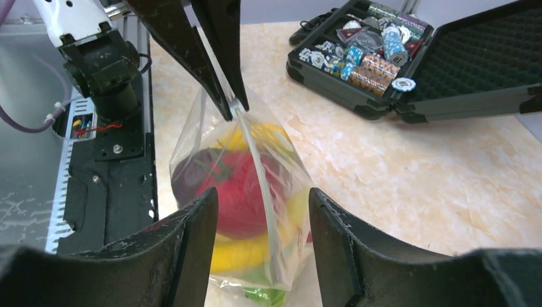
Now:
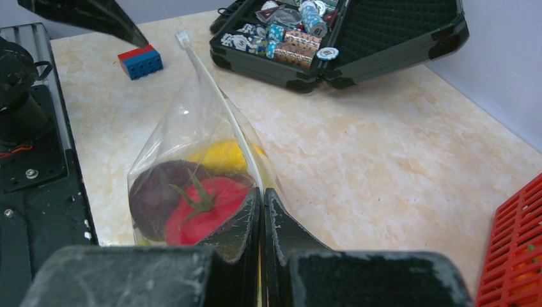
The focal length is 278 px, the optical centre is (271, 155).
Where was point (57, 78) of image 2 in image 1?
[149, 66]
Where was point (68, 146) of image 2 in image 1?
[148, 130]
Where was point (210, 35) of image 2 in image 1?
[289, 46]
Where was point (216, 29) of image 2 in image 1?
[295, 41]
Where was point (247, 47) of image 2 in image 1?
[323, 65]
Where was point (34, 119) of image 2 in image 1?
[128, 102]
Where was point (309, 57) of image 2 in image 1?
[384, 86]
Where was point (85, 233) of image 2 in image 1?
[150, 212]
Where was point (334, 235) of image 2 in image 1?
hidden
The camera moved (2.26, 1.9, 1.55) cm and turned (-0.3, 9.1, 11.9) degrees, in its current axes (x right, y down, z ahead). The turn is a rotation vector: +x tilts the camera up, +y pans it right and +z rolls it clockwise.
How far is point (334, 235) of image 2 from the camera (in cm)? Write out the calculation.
In image 1: hidden, so can't triangulate
Depth ≈ 36.8 cm
